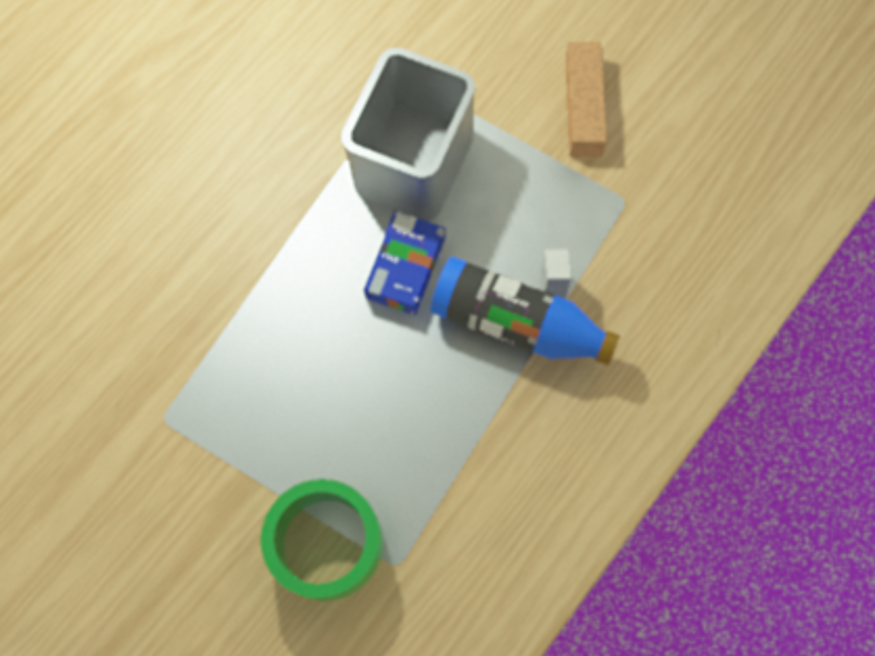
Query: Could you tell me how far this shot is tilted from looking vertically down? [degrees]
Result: ~19°
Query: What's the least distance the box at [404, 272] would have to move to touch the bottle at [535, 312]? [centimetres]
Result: ~1.5 cm
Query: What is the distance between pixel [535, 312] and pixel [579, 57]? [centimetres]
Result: ~27.9 cm
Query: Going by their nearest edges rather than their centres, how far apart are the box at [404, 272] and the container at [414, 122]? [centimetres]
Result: ~1.0 cm
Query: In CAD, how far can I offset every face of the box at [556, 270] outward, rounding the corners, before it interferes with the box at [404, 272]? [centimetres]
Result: ~9.6 cm
